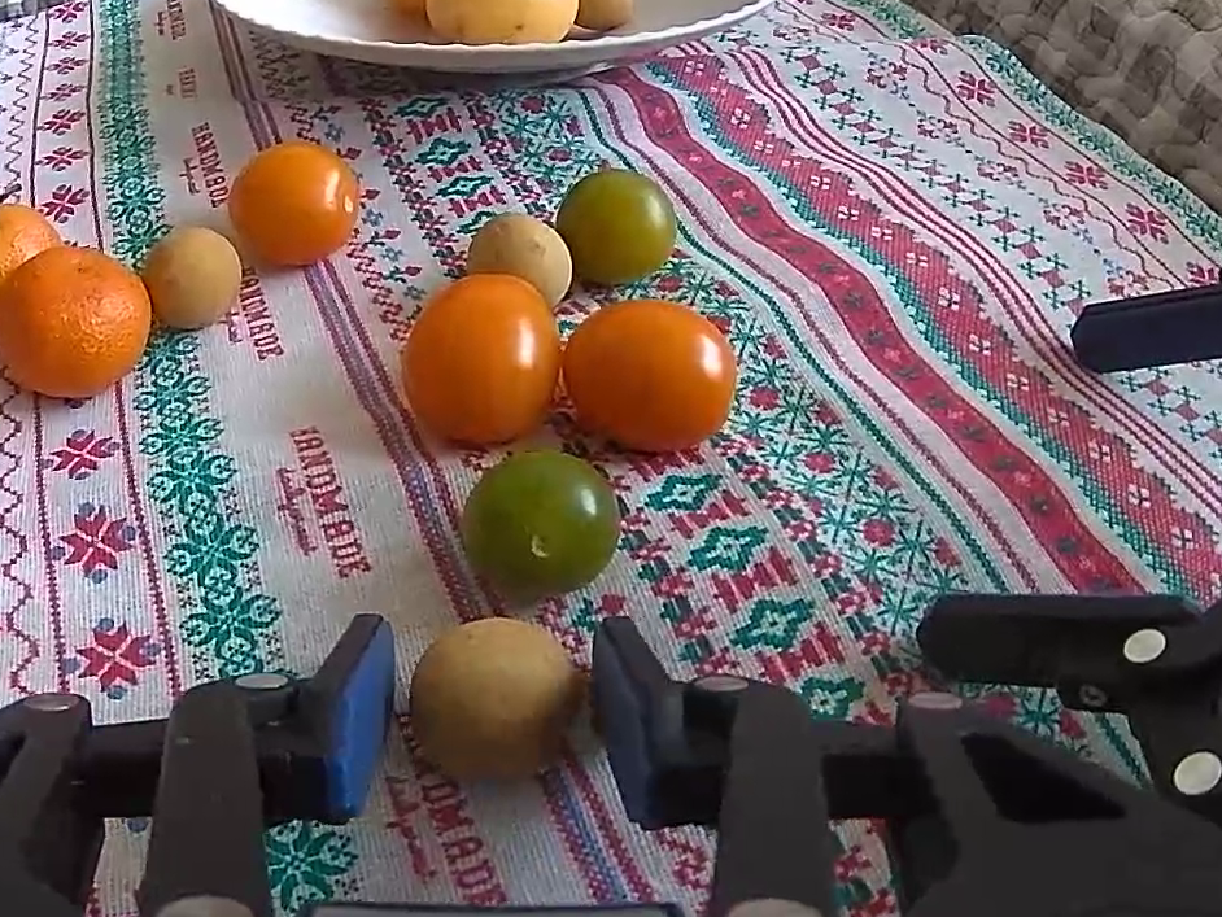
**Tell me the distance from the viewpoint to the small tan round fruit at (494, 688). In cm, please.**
13.9 centimetres.

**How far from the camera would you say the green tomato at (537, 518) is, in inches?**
6.6 inches.

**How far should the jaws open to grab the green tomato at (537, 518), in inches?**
1.1 inches.

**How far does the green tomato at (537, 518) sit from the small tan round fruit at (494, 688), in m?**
0.037 metres.

